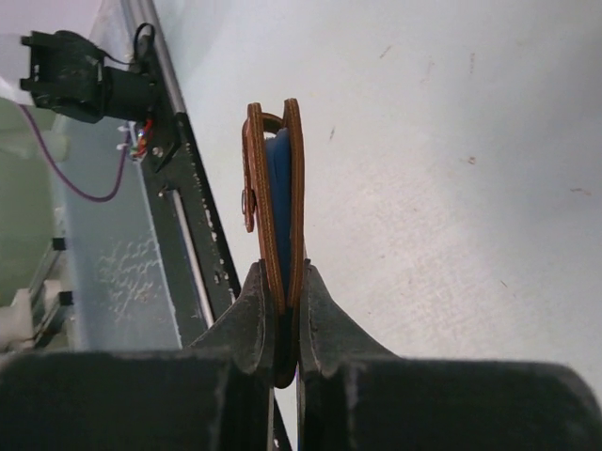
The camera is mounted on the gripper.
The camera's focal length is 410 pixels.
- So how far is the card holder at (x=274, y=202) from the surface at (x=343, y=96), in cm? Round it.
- Straight line: 23 centimetres.
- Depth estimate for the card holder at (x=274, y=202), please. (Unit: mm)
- The camera is 108 millimetres from the card holder at (x=274, y=202).
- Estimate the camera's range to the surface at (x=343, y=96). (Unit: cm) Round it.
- I'd say 32 centimetres.
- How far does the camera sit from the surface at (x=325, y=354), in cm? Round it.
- Depth: 7 centimetres.
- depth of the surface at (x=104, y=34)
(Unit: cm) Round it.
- Maybe 70 centimetres.
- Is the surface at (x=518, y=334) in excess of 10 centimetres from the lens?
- Yes.
